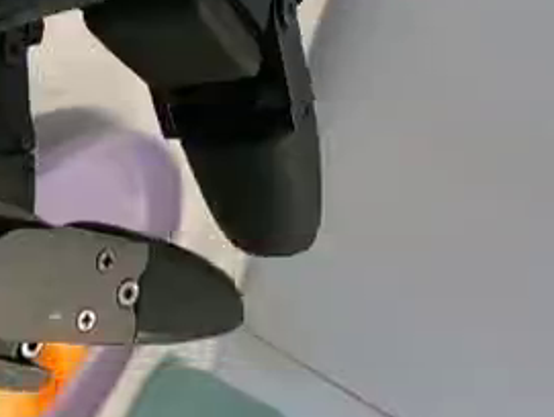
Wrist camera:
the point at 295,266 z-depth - 0.661 m.
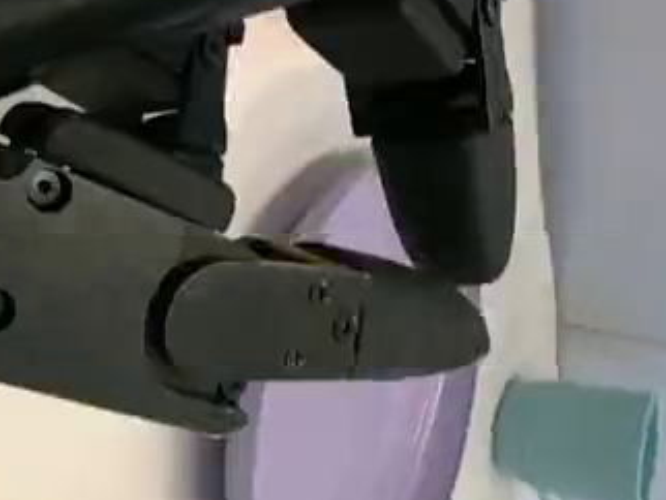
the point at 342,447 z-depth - 0.362 m.
